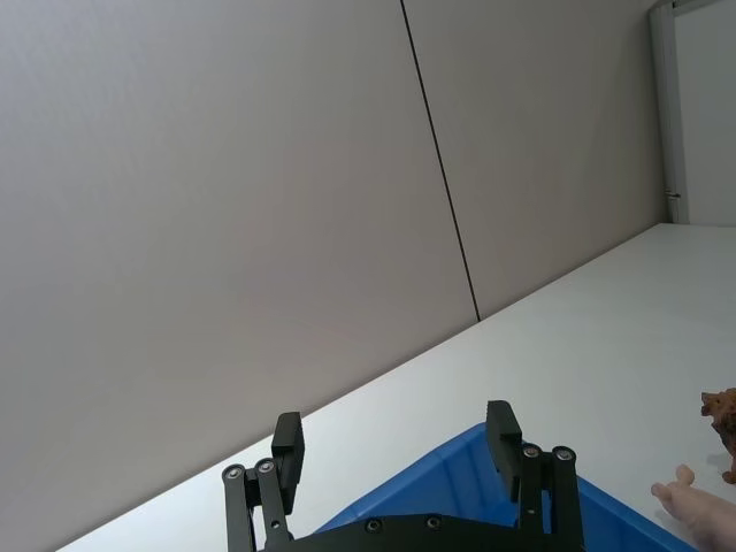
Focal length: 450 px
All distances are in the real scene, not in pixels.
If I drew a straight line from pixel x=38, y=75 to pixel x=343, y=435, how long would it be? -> 45.5 cm
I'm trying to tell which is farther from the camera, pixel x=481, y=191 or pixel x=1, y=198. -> pixel x=481, y=191
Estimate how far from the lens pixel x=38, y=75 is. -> 39.8 cm
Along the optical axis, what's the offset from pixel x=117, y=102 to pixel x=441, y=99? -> 15.6 cm
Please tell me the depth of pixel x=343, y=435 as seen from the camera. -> 50.1 cm
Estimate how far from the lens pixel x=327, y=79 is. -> 51.5 cm
